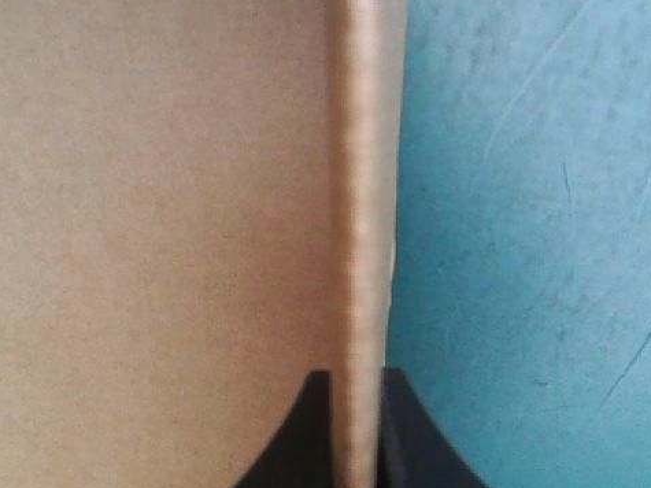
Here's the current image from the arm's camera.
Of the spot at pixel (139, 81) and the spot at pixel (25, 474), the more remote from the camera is the spot at pixel (25, 474).
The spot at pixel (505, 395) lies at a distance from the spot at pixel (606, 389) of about 0.032 m.
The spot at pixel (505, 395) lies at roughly 0.223 m from the camera.
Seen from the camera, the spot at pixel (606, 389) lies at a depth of 0.217 m.
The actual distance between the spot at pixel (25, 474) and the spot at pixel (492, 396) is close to 0.150 m.
